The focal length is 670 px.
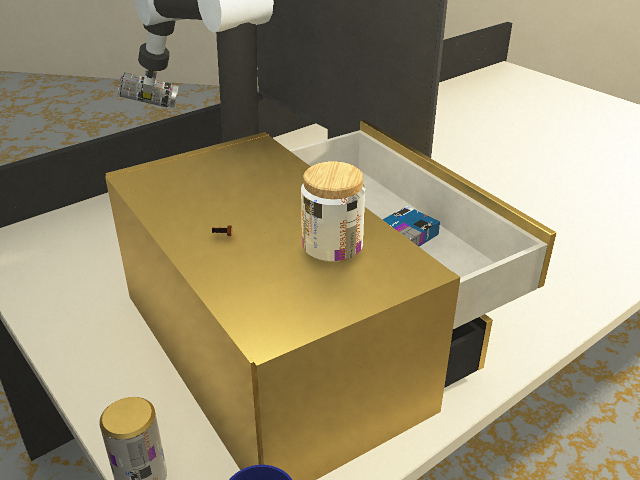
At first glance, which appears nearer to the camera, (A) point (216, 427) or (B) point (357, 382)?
(B) point (357, 382)

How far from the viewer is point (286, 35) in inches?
58.64

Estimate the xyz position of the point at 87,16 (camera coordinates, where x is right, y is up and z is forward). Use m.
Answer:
(-1.316, 1.265, 3.778)

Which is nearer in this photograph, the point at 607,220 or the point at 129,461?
the point at 129,461

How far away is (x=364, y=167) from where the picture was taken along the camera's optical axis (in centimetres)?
129.0

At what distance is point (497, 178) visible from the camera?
1.555 metres

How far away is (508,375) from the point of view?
1030 millimetres

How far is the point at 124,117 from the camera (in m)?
3.491

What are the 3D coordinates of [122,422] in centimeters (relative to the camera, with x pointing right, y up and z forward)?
(-23.6, -21.8, 79.8)

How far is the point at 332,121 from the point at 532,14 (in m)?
2.317

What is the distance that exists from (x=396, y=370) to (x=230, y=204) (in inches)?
13.43

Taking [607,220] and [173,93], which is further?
[173,93]

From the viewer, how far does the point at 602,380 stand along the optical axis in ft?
6.343

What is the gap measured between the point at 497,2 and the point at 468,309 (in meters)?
2.831

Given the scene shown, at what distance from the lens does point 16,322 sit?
1.133 metres

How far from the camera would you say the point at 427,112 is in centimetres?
123.7

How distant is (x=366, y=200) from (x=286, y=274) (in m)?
0.410
